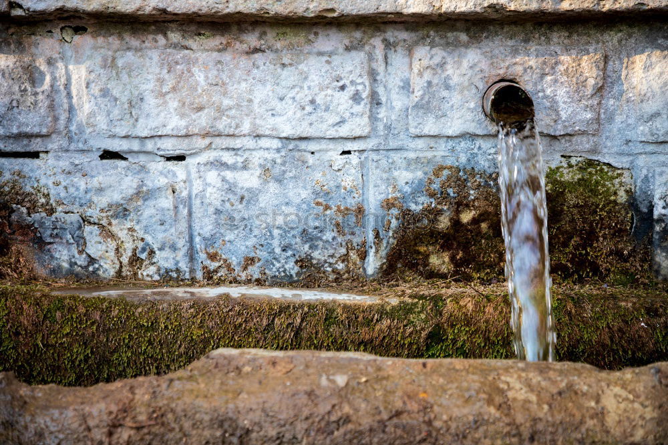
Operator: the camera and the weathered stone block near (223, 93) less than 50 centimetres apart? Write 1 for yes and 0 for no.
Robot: 0
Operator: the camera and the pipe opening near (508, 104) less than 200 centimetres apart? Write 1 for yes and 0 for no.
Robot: 1
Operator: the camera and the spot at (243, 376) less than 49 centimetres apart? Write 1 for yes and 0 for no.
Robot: 0
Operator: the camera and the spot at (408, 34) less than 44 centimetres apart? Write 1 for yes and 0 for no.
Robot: 0
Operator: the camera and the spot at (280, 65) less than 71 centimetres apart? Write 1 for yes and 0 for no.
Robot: 0
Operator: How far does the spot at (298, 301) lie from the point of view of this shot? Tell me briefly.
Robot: The spot at (298, 301) is at a depth of 35.3 inches.
